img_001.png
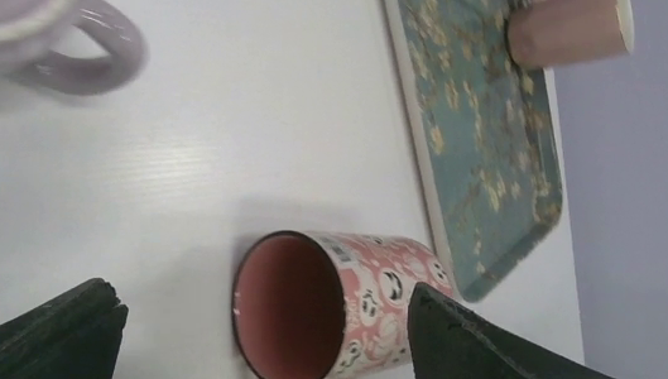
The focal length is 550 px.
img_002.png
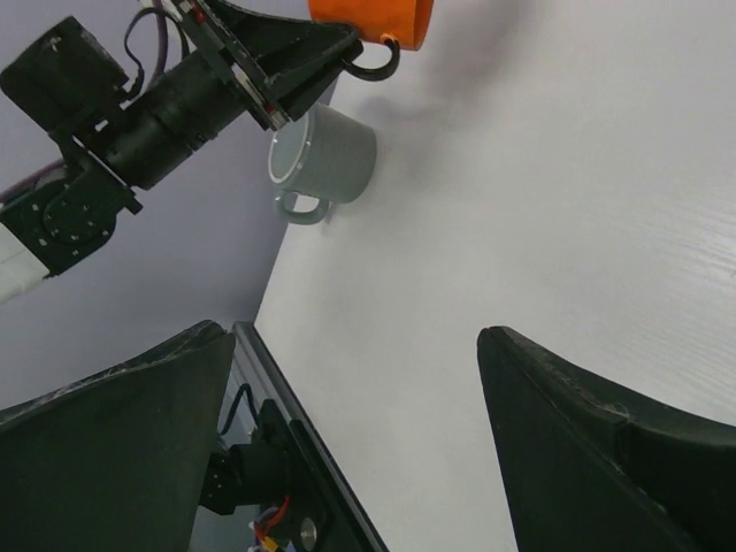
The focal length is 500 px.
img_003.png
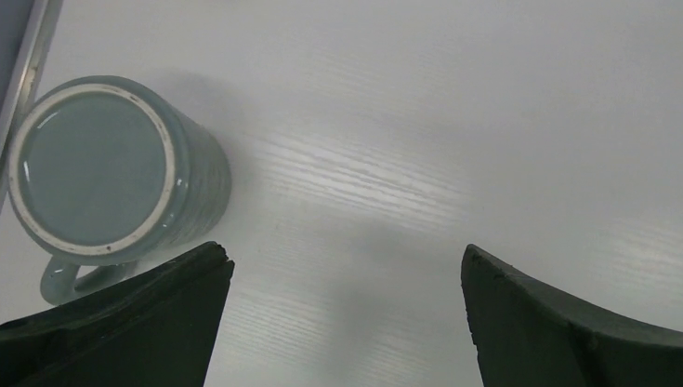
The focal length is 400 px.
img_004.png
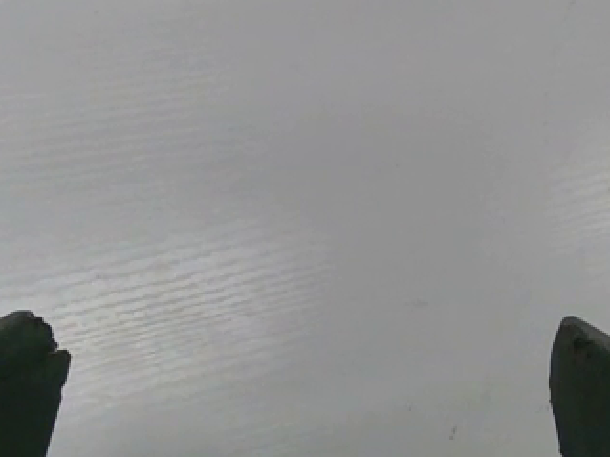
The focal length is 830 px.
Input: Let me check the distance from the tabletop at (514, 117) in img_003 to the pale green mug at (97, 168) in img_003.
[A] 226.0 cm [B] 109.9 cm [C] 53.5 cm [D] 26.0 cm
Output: [D]
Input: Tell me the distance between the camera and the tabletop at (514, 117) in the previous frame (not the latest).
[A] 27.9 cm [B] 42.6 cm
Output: [A]
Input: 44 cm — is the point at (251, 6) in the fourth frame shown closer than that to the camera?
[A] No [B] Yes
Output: [B]
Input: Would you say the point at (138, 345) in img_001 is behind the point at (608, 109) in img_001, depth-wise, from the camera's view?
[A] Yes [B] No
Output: [B]
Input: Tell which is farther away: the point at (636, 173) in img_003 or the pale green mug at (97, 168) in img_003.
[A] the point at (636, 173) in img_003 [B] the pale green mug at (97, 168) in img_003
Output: [A]
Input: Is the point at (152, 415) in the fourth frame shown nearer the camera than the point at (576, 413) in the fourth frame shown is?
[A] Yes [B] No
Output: [B]
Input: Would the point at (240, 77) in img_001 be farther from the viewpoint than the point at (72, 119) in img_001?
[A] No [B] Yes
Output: [B]
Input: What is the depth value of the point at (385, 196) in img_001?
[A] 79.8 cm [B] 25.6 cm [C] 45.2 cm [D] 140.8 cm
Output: [C]
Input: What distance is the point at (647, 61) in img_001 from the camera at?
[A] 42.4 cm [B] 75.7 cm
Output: [B]
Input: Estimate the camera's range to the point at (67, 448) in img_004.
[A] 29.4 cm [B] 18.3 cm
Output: [A]
